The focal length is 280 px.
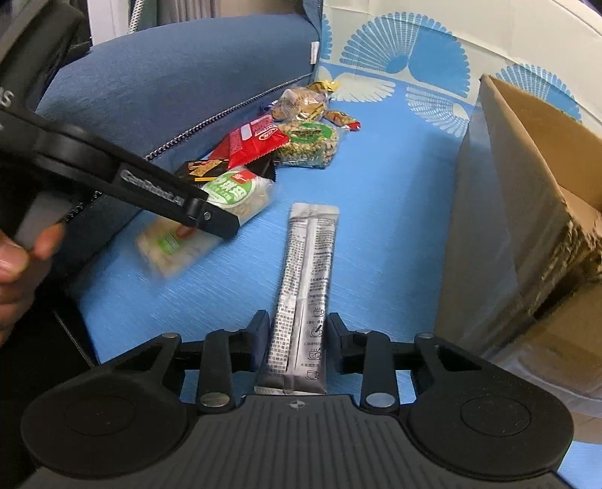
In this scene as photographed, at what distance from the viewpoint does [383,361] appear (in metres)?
0.073

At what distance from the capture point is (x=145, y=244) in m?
0.179

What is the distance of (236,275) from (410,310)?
0.411 feet

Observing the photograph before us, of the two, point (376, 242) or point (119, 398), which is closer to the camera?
point (119, 398)

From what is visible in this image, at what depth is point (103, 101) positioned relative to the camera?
0.174m

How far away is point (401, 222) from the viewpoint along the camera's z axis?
24.1 cm

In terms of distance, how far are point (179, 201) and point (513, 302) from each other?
0.154 m

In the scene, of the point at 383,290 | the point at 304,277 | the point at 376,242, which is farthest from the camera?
the point at 376,242

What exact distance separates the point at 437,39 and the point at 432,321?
1.814ft

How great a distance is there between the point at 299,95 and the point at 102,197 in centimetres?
27.9

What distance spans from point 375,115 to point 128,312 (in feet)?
1.448

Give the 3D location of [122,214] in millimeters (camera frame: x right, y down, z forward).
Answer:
(-163, -35, 223)

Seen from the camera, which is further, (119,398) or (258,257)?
(258,257)

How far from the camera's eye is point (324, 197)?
26.0cm

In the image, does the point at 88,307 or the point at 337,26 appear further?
the point at 337,26

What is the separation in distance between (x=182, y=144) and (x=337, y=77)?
0.415 meters

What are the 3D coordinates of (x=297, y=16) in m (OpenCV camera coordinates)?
(-0.002, -0.525, 0.462)

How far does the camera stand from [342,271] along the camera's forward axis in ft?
0.662

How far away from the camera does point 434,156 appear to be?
1.078 ft

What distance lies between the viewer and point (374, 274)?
20.1cm

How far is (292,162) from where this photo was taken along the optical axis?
286 mm

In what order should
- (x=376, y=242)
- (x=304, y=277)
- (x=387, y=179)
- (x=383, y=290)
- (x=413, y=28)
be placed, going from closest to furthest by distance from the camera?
1. (x=304, y=277)
2. (x=383, y=290)
3. (x=376, y=242)
4. (x=387, y=179)
5. (x=413, y=28)

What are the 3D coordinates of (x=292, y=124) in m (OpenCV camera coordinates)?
(-0.006, -0.155, 0.315)
